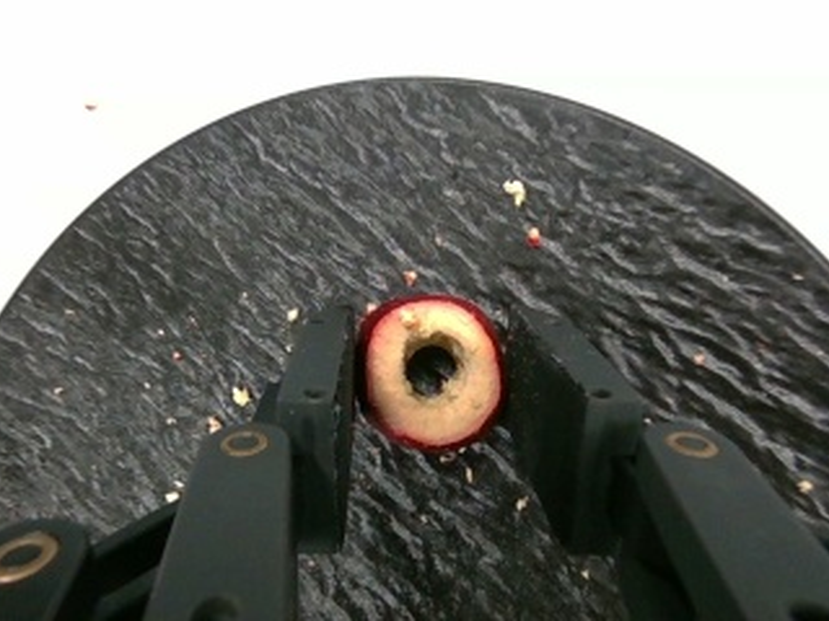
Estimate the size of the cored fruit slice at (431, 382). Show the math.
Real size: about 2.3 cm
Edge pixels: (431, 296), (431, 448)
Size in the image = 448 - 296 = 152 px
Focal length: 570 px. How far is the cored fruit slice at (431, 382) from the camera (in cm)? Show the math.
Depth = focal length * real size / size in the image = 570 * 2.3 / 152 = 8.6 cm
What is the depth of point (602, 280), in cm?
11.3
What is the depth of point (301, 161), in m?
0.130
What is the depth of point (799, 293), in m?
0.100
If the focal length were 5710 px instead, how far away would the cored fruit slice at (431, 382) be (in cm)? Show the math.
Depth = focal length * real size / size in the image = 5710 * 2.3 / 152 = 86.4 cm
